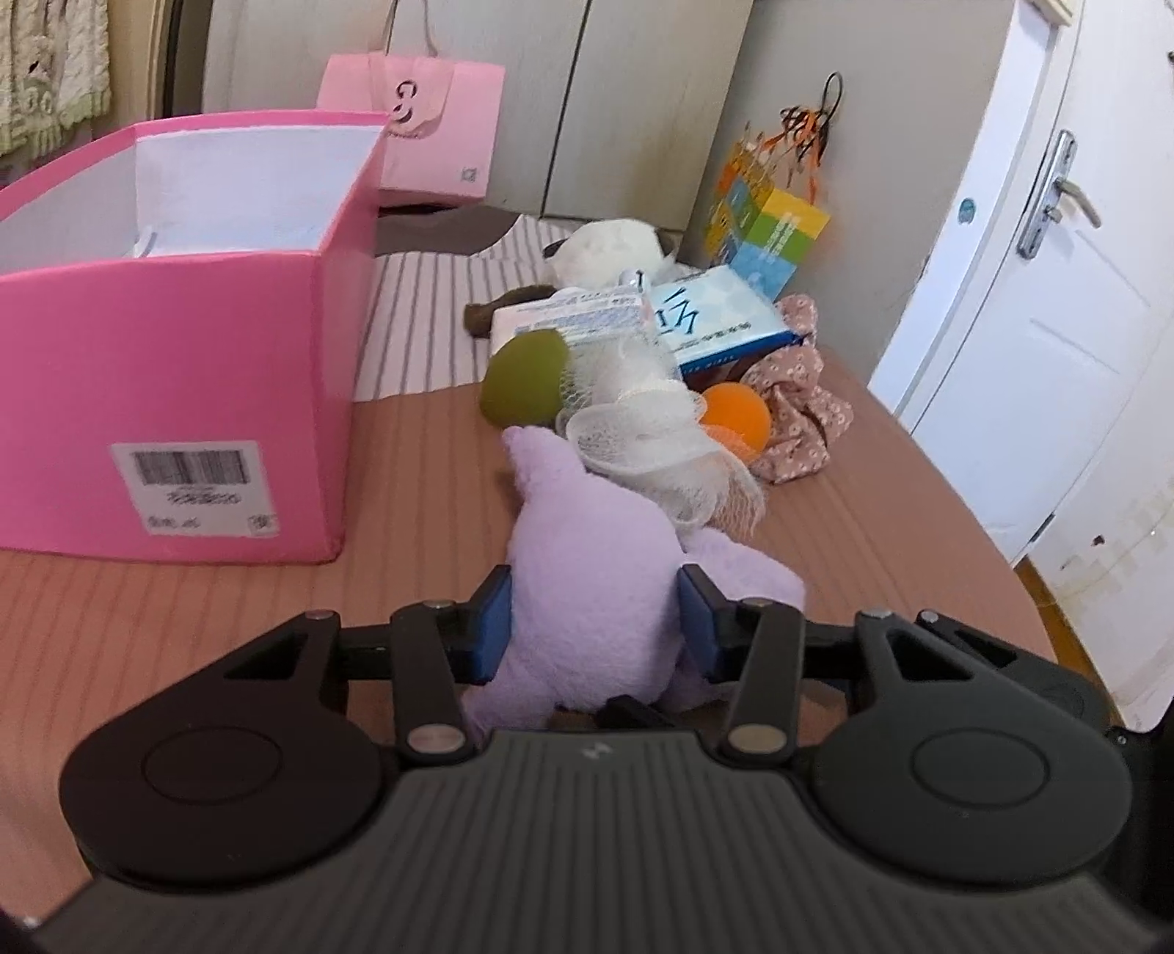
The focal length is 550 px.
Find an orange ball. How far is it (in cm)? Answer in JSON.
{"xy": [735, 419], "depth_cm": 24.9}
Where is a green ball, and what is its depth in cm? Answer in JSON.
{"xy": [523, 376], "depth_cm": 23.5}
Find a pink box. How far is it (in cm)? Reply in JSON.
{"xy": [185, 269], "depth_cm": 9.1}
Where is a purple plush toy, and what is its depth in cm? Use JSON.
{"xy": [596, 558], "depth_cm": 13.6}
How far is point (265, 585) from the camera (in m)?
0.16
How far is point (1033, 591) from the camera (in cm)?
117.1
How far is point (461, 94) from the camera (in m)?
0.75
